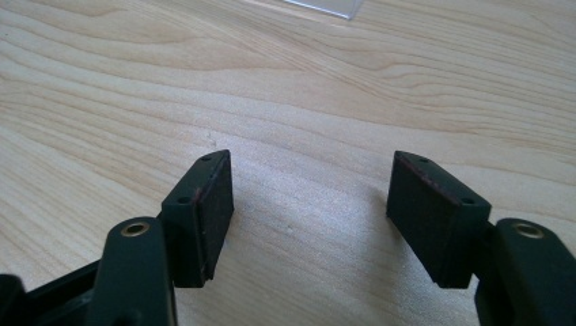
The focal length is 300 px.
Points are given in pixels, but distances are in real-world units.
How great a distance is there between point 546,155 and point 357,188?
0.082 metres

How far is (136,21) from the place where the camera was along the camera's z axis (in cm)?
15.9

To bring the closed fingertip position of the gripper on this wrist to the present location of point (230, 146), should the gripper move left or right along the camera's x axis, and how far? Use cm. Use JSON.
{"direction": "left", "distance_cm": 3.3}

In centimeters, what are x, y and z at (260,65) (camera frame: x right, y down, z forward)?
(-1.3, -4.7, 14.4)

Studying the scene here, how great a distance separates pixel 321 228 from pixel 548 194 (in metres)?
0.090

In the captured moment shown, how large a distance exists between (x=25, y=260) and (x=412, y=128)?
0.155m

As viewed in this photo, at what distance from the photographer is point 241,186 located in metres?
0.115

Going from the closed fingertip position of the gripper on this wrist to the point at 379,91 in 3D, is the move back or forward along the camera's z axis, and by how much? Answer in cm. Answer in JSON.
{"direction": "forward", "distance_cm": 2.4}

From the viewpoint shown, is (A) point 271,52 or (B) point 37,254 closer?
(B) point 37,254

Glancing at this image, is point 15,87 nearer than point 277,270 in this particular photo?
No

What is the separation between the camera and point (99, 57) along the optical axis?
146mm

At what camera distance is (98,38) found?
0.501 feet

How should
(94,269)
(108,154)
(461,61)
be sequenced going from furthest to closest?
1. (461,61)
2. (108,154)
3. (94,269)

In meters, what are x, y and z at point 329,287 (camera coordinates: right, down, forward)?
(0.014, 0.041, 0.098)

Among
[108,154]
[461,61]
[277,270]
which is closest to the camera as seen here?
[277,270]

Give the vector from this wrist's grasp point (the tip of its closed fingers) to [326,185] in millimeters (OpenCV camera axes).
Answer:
(6, 2, 3)

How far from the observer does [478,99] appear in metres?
0.135

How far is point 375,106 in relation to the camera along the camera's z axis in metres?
0.133

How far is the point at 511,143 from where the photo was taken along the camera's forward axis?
0.407 ft

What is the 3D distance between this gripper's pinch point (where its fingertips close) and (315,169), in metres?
0.007

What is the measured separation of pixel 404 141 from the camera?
124 millimetres

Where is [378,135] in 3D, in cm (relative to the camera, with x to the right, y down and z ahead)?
(3.9, -1.2, 12.6)

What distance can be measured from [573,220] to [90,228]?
0.178 m

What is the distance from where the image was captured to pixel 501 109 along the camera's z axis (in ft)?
0.436

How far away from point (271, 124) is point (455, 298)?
93mm

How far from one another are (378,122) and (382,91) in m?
0.018

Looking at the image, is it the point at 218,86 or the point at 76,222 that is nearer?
the point at 76,222
